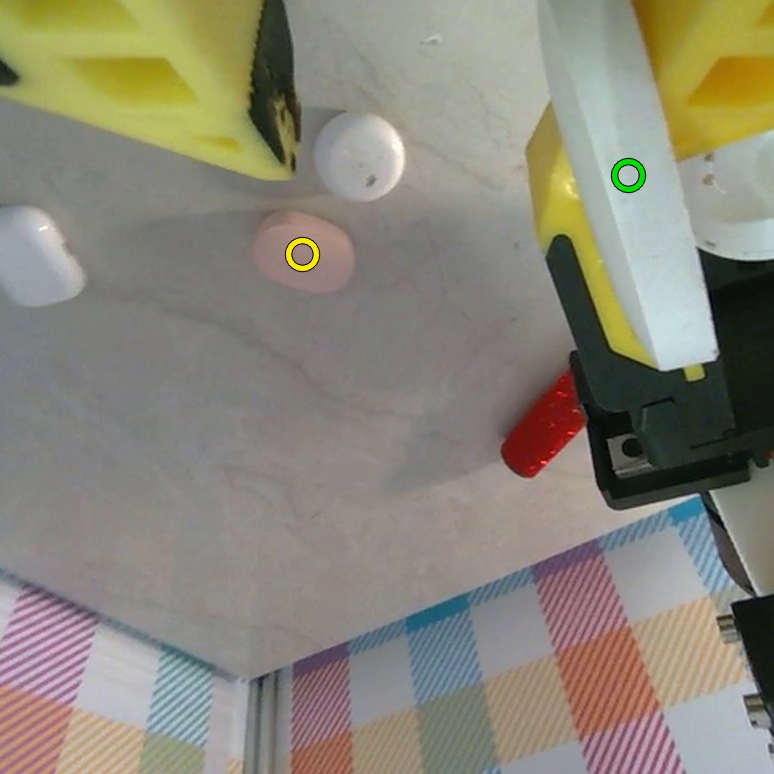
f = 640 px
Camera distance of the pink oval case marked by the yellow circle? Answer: 372 mm
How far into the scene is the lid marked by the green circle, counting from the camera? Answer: 70 mm
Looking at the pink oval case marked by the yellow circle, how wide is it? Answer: 60 mm
